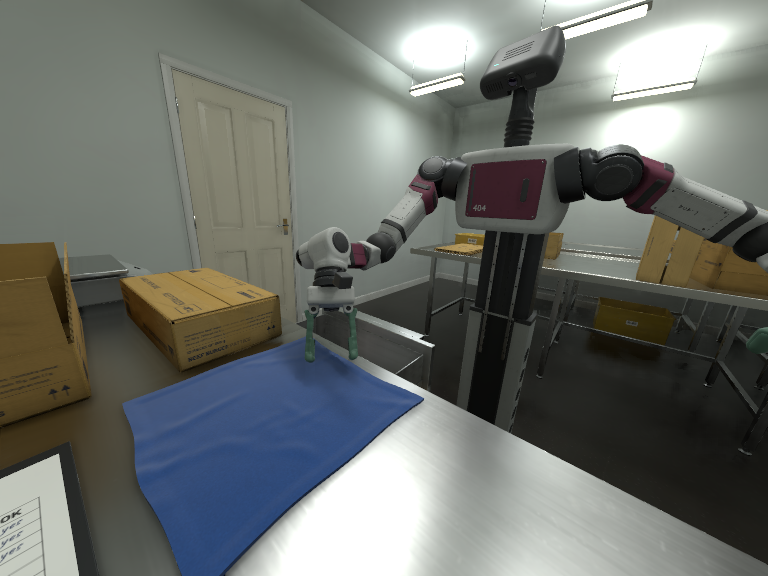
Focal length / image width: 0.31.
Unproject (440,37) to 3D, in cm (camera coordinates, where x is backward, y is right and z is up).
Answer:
(-257.7, 54.2, 240.1)

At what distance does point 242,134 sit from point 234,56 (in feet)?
1.63

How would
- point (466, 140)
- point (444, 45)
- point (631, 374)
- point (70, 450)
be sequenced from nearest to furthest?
point (70, 450) → point (631, 374) → point (444, 45) → point (466, 140)

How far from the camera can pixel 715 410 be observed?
180.2 centimetres

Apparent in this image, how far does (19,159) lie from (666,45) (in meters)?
4.94

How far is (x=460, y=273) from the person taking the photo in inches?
189.51

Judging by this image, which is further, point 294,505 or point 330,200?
point 330,200

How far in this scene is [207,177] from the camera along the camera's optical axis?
1967 millimetres

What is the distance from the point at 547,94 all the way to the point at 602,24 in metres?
2.03

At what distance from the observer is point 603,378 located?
210.8cm

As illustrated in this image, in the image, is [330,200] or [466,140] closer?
[330,200]

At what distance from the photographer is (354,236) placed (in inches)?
126.32

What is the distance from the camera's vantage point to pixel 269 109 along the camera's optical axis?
2.18 metres

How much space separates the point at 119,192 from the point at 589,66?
4490 millimetres

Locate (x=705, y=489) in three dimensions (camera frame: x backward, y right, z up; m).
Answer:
(-1.265, 1.513, -0.948)

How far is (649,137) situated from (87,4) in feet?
15.88

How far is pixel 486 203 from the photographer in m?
0.71

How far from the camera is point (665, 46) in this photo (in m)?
2.56

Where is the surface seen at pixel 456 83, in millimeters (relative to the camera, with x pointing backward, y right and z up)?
(-2731, 736, 2077)

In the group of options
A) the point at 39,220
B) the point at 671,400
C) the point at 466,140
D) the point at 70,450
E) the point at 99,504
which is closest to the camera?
the point at 99,504

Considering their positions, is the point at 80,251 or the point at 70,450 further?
the point at 80,251

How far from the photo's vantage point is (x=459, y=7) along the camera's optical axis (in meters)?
2.19

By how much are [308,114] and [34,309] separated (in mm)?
2648
